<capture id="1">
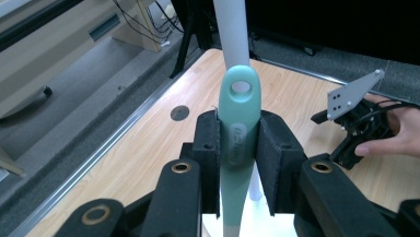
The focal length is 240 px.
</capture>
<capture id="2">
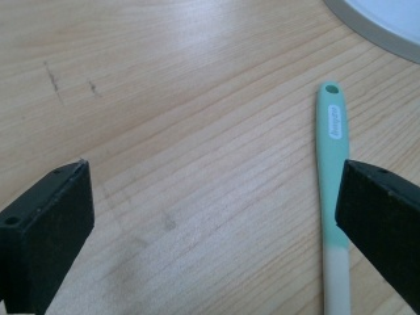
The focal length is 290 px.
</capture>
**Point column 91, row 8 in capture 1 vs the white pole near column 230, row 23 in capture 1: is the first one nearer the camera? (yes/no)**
No

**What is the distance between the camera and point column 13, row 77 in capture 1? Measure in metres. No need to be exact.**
1.2

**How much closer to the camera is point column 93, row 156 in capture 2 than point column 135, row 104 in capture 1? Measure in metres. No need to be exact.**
1.4

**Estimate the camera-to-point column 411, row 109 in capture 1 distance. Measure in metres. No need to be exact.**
0.3

